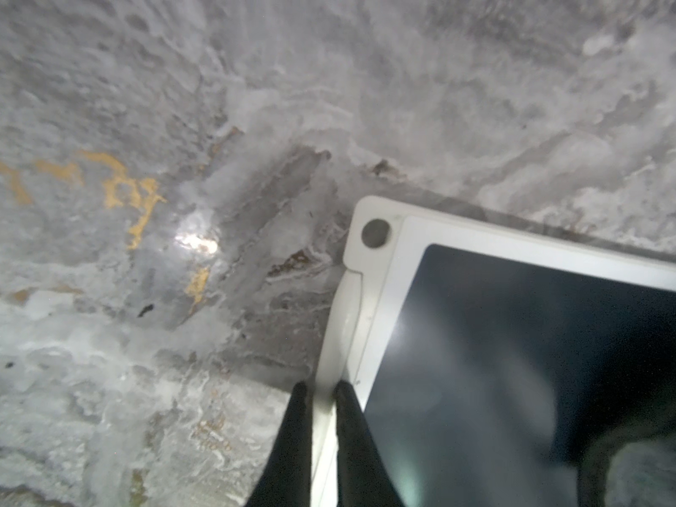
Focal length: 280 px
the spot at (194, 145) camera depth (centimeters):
5.9
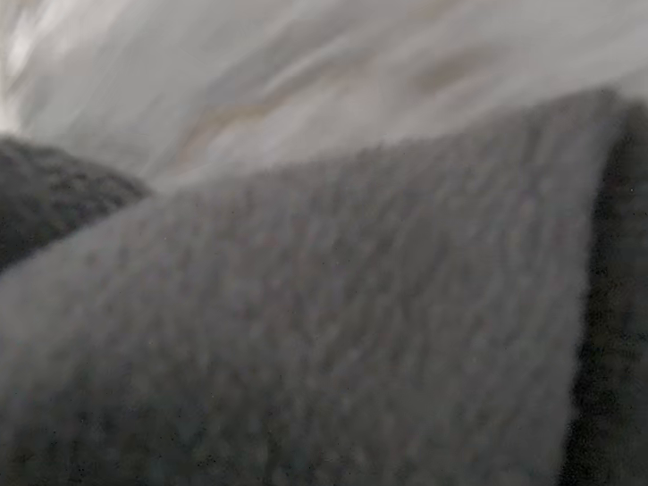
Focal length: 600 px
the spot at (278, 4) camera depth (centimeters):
8.5
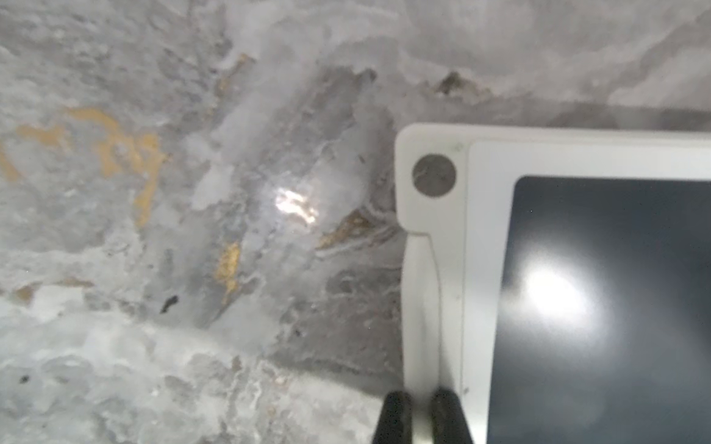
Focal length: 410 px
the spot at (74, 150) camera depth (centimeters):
8.0
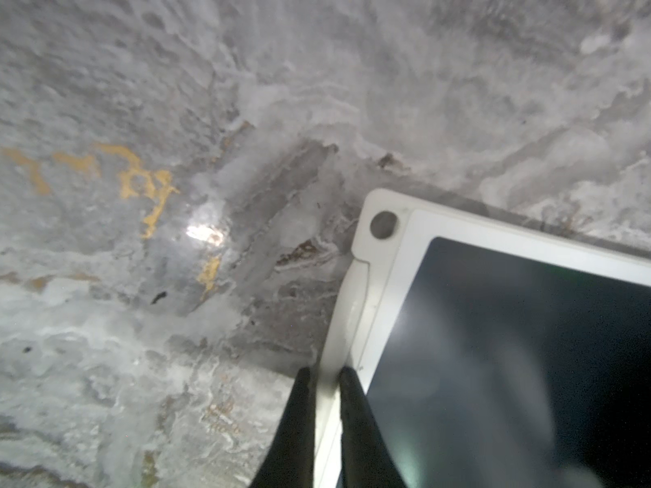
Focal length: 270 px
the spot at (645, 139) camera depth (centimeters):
6.8
